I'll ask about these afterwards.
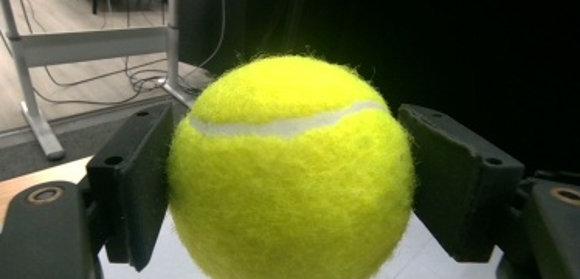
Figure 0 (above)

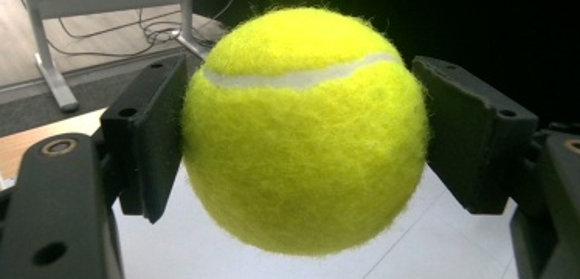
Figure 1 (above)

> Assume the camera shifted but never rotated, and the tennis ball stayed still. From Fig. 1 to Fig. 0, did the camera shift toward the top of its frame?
yes
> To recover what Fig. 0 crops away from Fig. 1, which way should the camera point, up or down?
down
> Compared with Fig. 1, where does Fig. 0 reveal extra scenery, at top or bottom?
top
